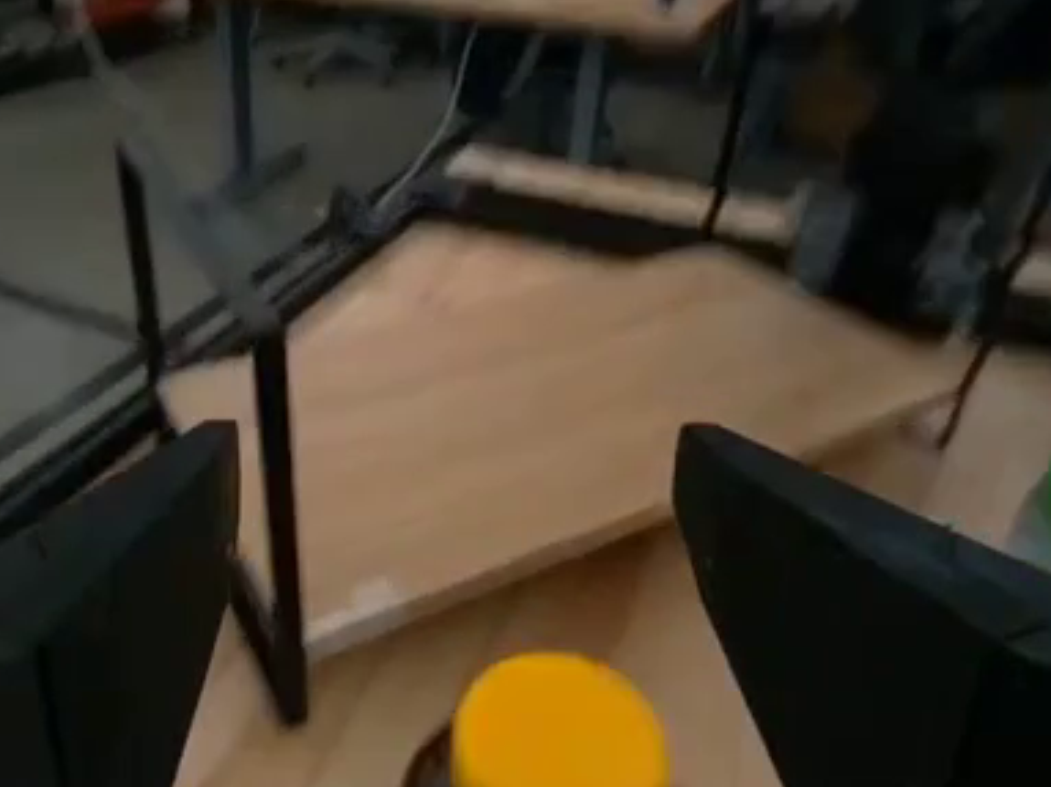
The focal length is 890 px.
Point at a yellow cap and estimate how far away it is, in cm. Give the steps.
Pixel: (558, 733)
Opposite edges: (454, 726), (659, 726)
Apparent size = 659 - 454 = 205 px
Physical size ~ 2.5 cm
Distance from the camera = focal length * physical size / apparent size = 890 * 2.5 / 205 = 10.9 cm
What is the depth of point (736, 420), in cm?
44.7
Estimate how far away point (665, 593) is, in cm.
40.4
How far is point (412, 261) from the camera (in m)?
0.702
